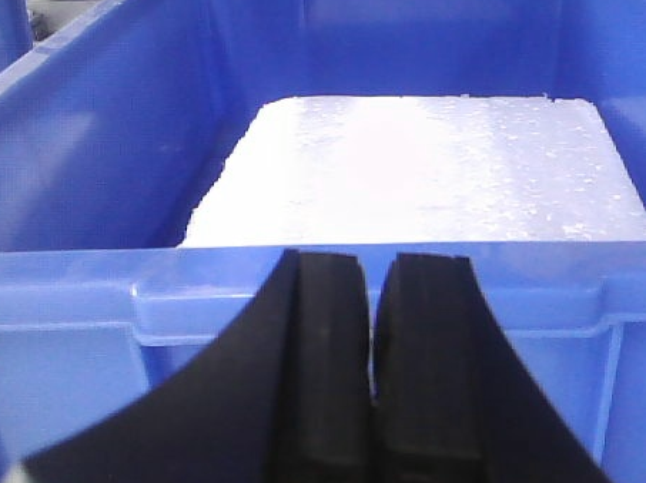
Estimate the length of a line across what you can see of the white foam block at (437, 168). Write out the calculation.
Physical span ≈ 23.6 cm
Edges: (225, 172), (624, 166)
Span in pixels = √((624 - 225)² + (172 - 166)²) = 399 px
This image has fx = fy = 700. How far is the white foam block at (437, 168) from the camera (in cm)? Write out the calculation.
Distance = focal length · physical span / span in pixels = 700 · 23.6 / 399 = 41.4 cm
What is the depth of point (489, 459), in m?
0.073
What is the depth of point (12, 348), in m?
0.204
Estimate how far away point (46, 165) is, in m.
0.333
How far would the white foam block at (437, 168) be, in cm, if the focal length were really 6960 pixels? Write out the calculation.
Distance = focal length · physical span / span in pixels = 6960 · 23.6 / 399 = 411.7 cm
